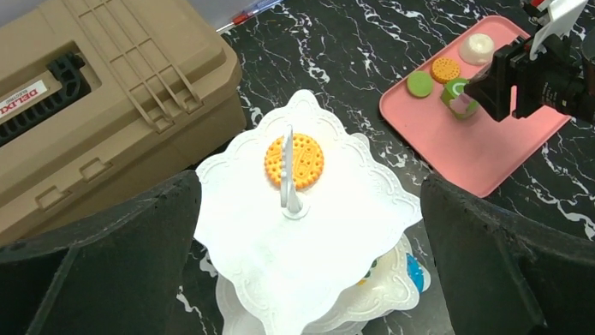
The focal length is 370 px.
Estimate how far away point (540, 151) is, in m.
0.571
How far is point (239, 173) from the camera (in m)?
0.296
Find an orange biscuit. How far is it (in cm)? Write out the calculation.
Location: (446, 68)
Opposite edges: (431, 75), (457, 63)
Span in pixels = √((457 − 431)² + (75 − 63)²) = 29 px
Physical span ≈ 5.0 cm
Depth = focal length × physical span / span in pixels = 370 × 5.0 / 29 = 63.8 cm
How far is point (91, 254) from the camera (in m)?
0.076
